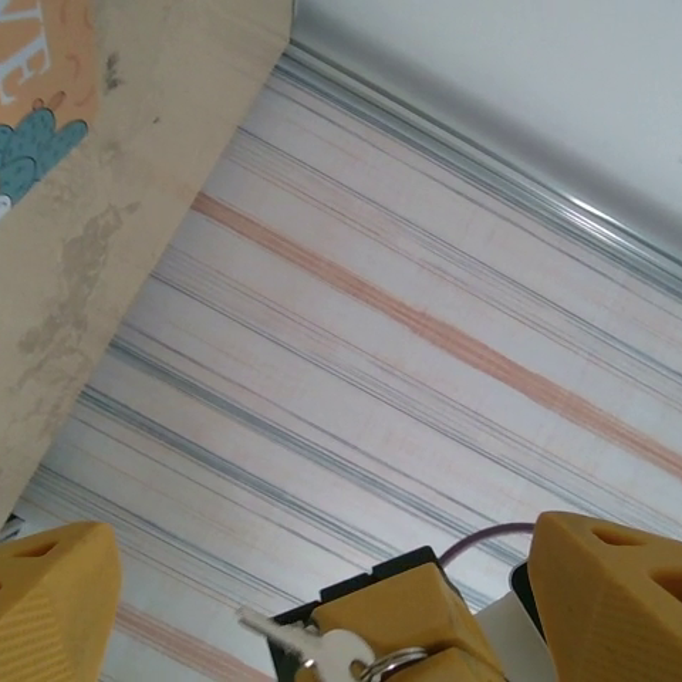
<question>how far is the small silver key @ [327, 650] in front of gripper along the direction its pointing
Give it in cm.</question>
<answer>1.4 centimeters</answer>
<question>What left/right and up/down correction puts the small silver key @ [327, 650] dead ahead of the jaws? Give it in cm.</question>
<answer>right 0.2 centimeters / down 4.9 centimeters</answer>
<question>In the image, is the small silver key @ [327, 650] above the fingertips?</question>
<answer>no</answer>
